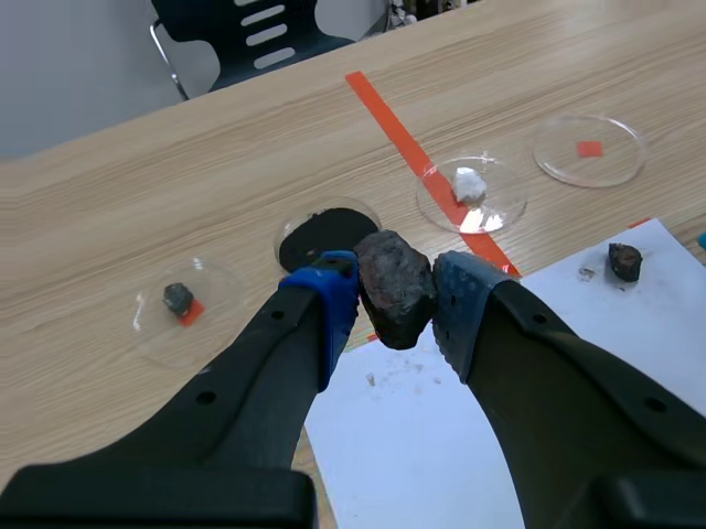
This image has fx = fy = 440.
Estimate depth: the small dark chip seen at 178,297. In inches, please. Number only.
12.8

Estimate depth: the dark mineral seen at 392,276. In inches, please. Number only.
5.0

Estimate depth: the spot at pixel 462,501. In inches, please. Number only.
9.5

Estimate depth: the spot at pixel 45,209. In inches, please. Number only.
17.1

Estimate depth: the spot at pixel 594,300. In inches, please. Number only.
11.8

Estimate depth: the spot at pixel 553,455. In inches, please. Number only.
3.4

